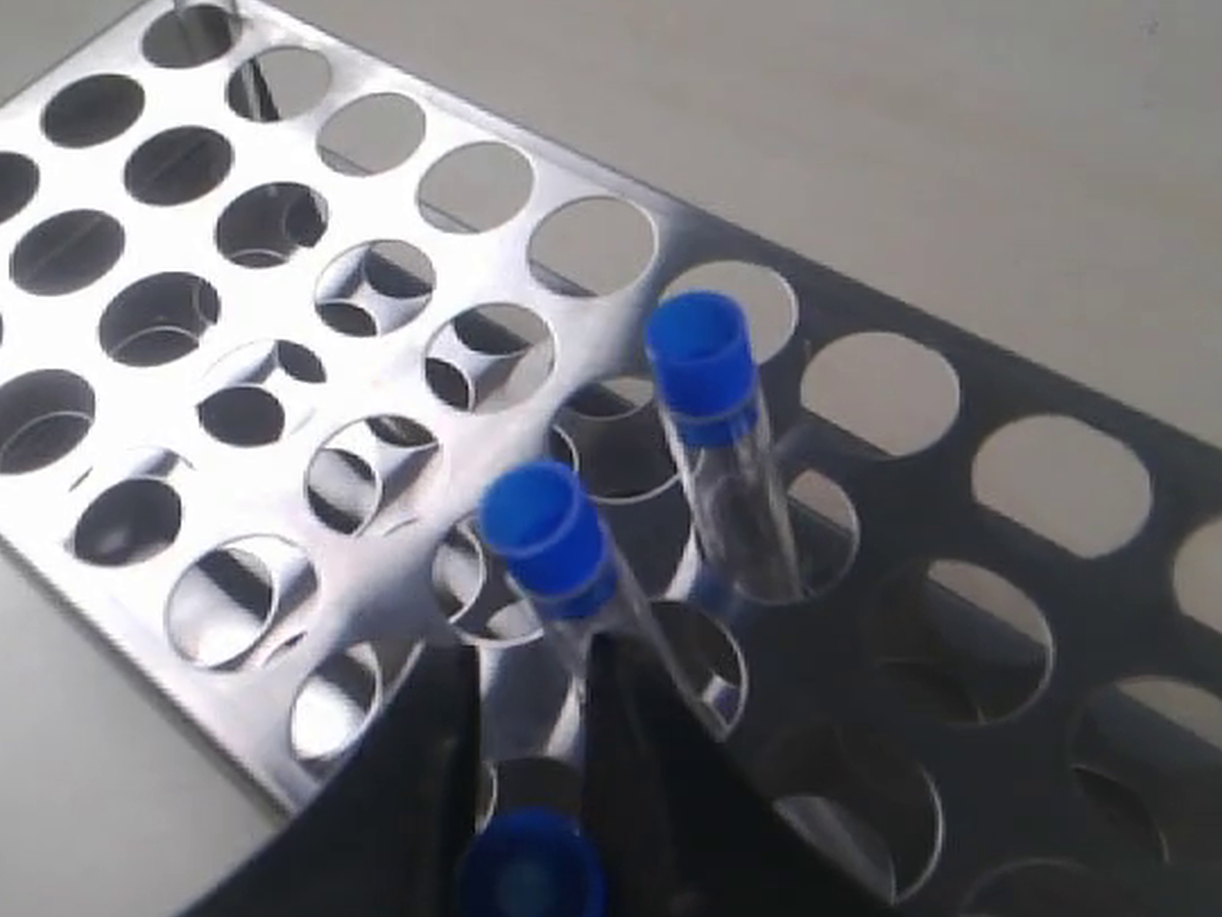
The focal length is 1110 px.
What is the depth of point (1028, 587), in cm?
14.0
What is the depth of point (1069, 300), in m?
0.271
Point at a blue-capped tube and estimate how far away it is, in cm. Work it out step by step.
Position in the image: (695, 340)
Endpoints: (675, 461), (770, 438)
Apparent span = √((770 - 675)² + (461 - 438)²) = 98 px
Real span ≈ 1.2 cm
Depth = focal length × real span / apparent span = 1110 × 1.2 / 98 = 13.6 cm
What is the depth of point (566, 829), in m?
0.092
